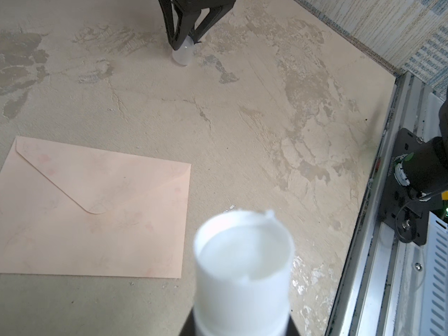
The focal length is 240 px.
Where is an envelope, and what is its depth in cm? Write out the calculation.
Position in the image: (84, 211)
Edge pixels: (67, 274), (78, 146)
Apparent span = √((78 − 67)² + (274 − 146)²) = 128 px
True span ≈ 11.3 cm
Distance = focal length × true span / apparent span = 240 × 11.3 / 128 = 21.2 cm
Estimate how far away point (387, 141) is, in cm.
40.7
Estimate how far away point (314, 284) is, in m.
0.26
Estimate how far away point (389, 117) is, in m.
0.45
